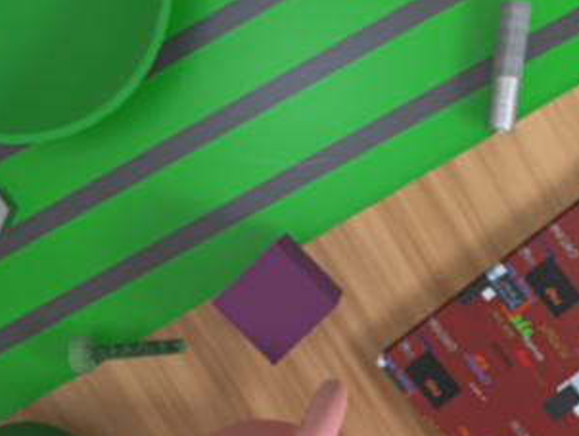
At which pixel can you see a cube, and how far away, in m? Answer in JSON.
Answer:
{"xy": [278, 298], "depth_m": 0.289}

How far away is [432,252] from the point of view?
310 millimetres

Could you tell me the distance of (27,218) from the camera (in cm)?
33.1

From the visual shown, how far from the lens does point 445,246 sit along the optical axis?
31.0 cm

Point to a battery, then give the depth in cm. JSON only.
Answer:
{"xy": [507, 66], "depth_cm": 29.1}

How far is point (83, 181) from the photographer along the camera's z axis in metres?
0.327

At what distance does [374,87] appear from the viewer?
12.17 inches

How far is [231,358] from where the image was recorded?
0.324 metres

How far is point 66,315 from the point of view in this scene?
0.333 metres

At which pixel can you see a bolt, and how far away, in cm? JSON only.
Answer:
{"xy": [92, 352], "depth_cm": 32.1}
